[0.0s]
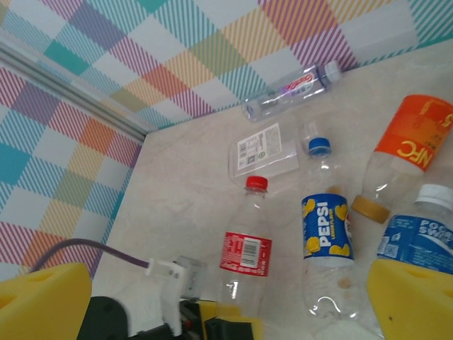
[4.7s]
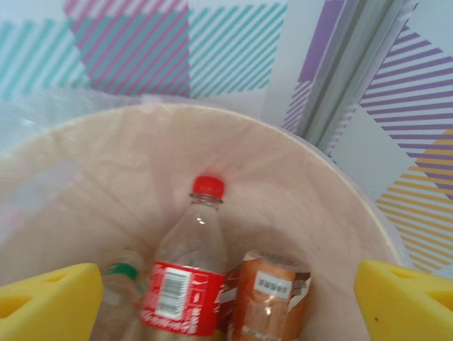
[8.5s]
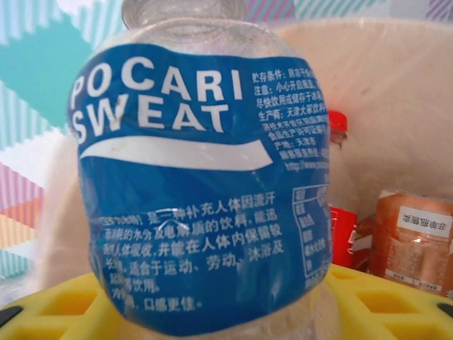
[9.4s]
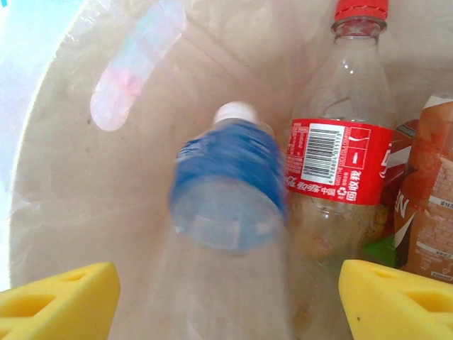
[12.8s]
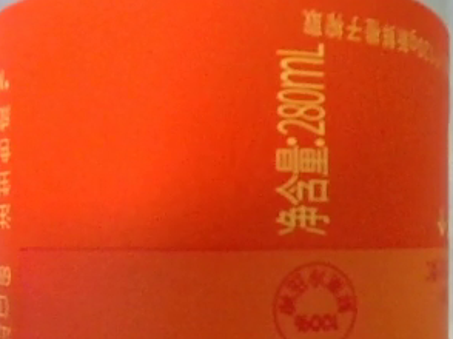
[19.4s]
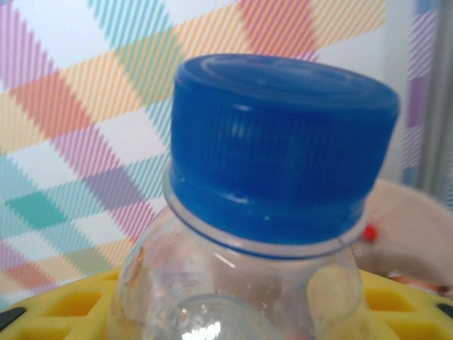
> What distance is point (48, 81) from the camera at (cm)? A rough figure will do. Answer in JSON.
{"answer_cm": 40}
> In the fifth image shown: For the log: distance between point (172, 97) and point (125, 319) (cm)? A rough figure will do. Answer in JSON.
{"answer_cm": 2}
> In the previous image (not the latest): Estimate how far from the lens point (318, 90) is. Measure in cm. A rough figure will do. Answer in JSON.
{"answer_cm": 6}
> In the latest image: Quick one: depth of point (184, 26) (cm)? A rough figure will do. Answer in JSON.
{"answer_cm": 36}
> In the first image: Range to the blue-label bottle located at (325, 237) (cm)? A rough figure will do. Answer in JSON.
{"answer_cm": 32}
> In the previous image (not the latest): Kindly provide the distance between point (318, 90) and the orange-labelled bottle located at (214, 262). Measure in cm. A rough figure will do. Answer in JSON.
{"answer_cm": 2}
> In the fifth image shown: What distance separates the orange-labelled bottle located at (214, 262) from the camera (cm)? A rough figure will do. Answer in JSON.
{"answer_cm": 5}
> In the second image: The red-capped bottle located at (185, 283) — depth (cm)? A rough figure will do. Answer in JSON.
{"answer_cm": 21}
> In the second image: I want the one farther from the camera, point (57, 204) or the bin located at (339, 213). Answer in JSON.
{"answer": "point (57, 204)"}
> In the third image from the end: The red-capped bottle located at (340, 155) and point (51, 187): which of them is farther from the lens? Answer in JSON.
{"answer": "red-capped bottle located at (340, 155)"}
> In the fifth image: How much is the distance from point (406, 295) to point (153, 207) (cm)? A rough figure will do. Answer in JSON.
{"answer_cm": 3}
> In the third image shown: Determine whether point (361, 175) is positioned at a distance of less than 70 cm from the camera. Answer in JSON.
{"answer": true}
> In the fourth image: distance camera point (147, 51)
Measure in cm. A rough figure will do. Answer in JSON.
{"answer_cm": 17}
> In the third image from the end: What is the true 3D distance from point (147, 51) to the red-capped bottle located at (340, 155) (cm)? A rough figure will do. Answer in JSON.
{"answer_cm": 13}
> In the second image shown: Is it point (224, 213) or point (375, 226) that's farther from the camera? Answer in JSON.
{"answer": "point (224, 213)"}
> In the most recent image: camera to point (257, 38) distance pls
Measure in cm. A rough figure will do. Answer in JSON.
{"answer_cm": 37}
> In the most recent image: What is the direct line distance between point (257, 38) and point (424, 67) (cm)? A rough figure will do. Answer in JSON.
{"answer_cm": 25}
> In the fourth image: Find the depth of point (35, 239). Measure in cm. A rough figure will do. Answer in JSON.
{"answer_cm": 12}
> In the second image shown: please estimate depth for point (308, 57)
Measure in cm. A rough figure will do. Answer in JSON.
{"answer_cm": 29}
